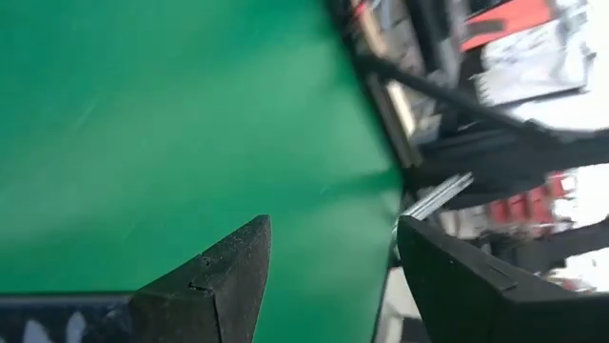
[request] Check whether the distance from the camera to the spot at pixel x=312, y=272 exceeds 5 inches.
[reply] Yep.
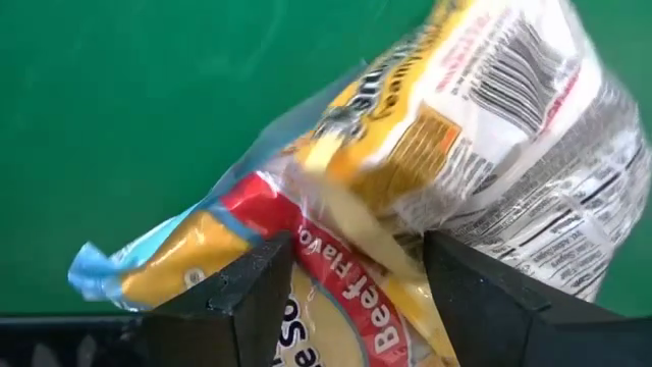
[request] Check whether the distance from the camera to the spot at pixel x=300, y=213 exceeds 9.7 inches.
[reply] Nope.
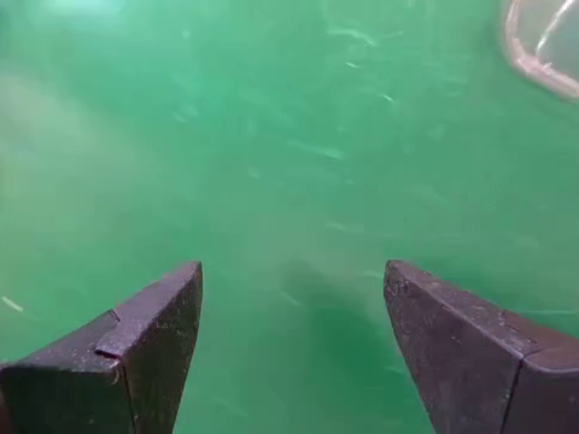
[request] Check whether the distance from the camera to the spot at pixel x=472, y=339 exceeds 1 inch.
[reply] Yep.
